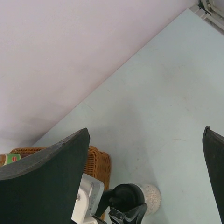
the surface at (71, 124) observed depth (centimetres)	69.2
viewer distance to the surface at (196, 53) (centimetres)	49.3
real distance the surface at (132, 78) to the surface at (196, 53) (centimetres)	19.6
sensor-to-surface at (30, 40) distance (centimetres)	51.5
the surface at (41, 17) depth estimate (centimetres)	48.3
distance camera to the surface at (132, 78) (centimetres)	59.9
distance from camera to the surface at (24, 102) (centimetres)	64.0
